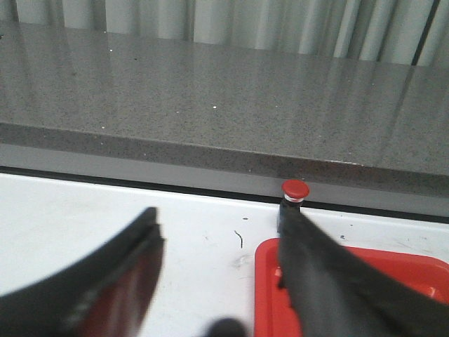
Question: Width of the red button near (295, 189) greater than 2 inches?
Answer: No.

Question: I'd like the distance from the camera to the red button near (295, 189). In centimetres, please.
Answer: 49.1 centimetres.

